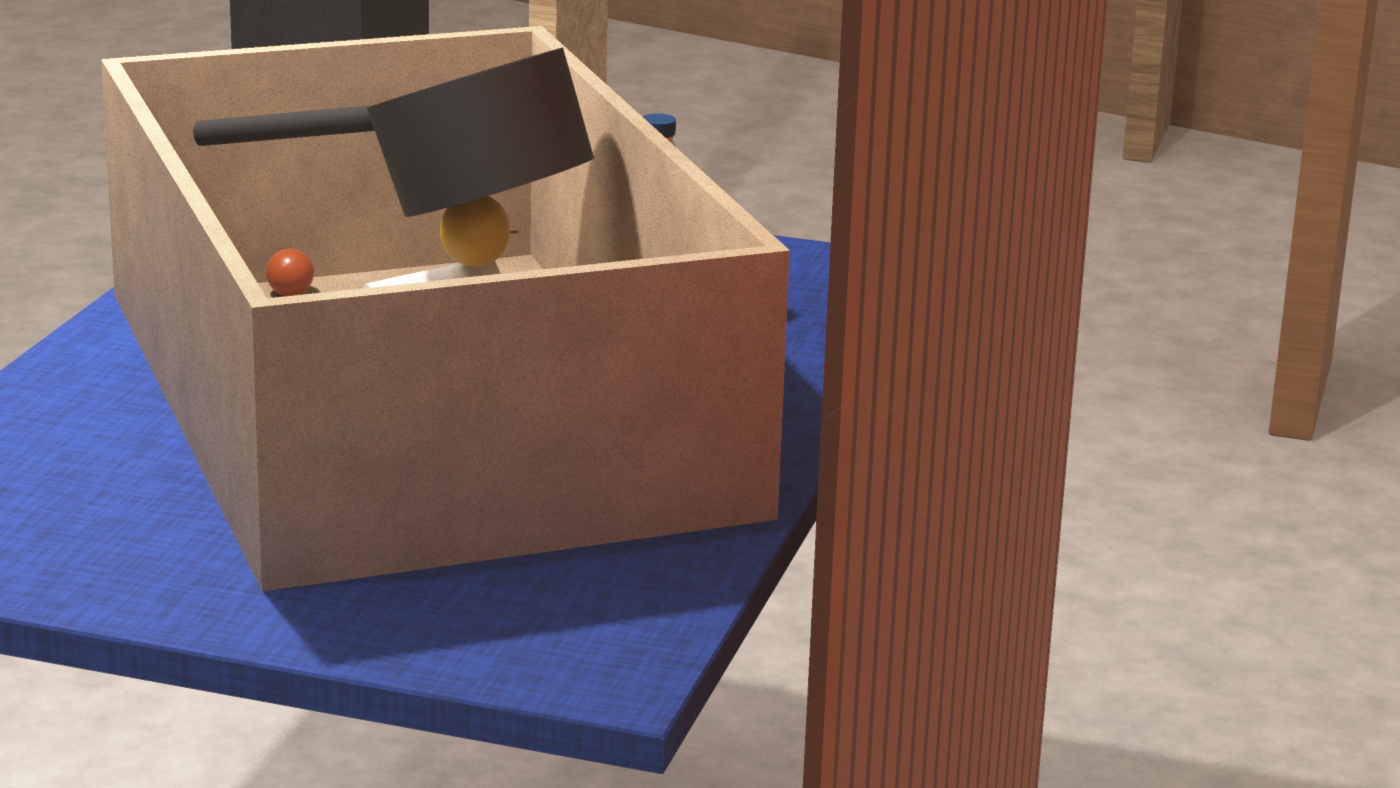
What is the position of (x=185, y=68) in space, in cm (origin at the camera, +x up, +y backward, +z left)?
(28.4, -250.8, 44.9)

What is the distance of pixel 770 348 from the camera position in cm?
214.0

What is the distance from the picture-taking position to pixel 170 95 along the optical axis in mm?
2513

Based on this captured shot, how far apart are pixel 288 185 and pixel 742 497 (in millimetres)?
628

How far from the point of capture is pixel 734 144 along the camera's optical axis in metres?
5.22

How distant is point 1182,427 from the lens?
4.12 m

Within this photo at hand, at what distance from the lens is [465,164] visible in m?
2.31

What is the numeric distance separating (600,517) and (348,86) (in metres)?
0.61

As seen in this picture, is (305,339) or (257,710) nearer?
(305,339)

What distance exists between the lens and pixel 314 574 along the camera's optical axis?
2078mm

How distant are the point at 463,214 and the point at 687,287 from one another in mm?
383

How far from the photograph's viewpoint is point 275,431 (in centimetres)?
202.3

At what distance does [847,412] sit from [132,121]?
0.86m

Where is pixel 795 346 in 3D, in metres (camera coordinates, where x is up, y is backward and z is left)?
(0.042, -2.518, -0.084)

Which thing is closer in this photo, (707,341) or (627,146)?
(707,341)

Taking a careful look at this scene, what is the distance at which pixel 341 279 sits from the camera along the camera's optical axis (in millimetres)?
2624

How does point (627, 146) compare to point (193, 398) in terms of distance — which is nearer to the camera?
point (193, 398)

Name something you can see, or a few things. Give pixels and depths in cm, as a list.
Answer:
- pot [450,132]: 230.2 cm
